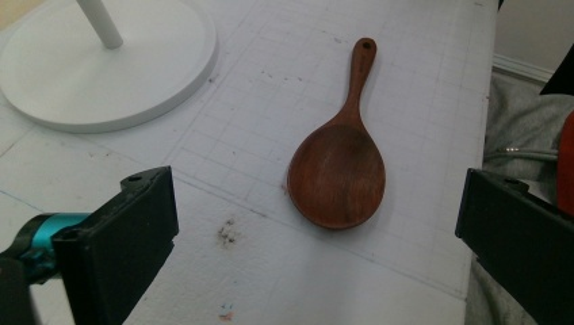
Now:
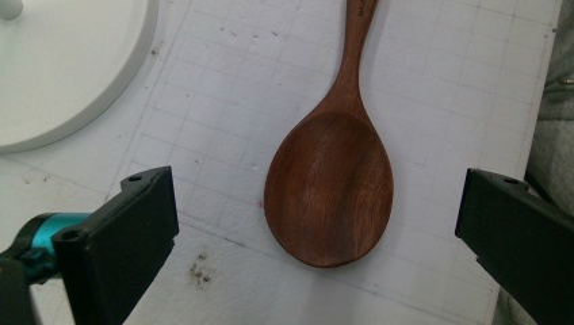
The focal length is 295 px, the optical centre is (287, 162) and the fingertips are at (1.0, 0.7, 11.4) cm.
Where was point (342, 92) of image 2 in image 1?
[348, 113]
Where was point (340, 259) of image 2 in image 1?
[345, 223]
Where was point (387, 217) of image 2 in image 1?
[381, 198]
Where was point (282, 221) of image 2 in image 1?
[300, 196]
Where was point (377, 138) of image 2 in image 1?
[372, 144]
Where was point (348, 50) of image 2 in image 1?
[352, 90]
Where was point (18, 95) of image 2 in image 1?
[103, 94]
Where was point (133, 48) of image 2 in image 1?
[197, 75]
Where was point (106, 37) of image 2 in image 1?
[179, 66]
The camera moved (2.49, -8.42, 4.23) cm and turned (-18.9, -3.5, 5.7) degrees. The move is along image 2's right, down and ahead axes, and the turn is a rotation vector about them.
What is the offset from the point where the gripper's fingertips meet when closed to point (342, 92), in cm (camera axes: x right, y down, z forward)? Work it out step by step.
Same point in image 1: (348, 113)
Lens distortion: small
Without the rotation = (348, 113) rotated by (18.9, 3.5, -5.7) degrees = (365, -7)
Shift in y = -7 - 92 = -99 px
Pixels from centre = -7 - 162 = -169 px
Depth = (focal length * move down - pixels from centre * move ahead) / shift = (295 * (-8.42) - (-169) * 4.23) / (-99) = (-2483.9 - (-714.87)) / (-99) = -1769.03 / (-99) = 17.9 cm
Right of the camera = (x - centre x) * depth / focal length = (342 - 287) * 17.9 / 295 = 3.3 cm
Down from the camera = (y - centre y) * depth / focal length = (92 - 162) * 17.9 / 295 = -4.2 cm
Offset = (right, down, depth) - fingertips = (3.3, -4.2, 17.9) - (1.0, 0.7, 11.4) = (2.3, -4.9, 6.5) cm
Is that point where the fingertips would close? no
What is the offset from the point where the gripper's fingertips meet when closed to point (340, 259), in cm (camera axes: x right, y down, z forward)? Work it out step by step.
Same point in image 1: (345, 223)
Lens distortion: small
Without the rotation = (345, 223) rotated by (18.9, 3.5, -5.7) degrees = (364, 118)
Shift in y = 118 - 259 = -141 px
Pixels from centre = 118 - 162 = -44 px
Depth = (focal length * move down - pixels from centre * move ahead) / shift = (295 * (-8.42) - (-44) * 4.23) / (-141) = (-2483.9 - (-186.12)) / (-141) = -2297.78 / (-141) = 16.3 cm
Right of the camera = (x - centre x) * depth / focal length = (340 - 287) * 16.3 / 295 = 2.9 cm
Down from the camera = (y - centre y) * depth / focal length = (259 - 162) * 16.3 / 295 = 5.4 cm
Offset = (right, down, depth) - fingertips = (2.9, 5.4, 16.3) - (1.0, 0.7, 11.4) = (1.9, 4.7, 4.9) cm
Is that point where the fingertips would close? no
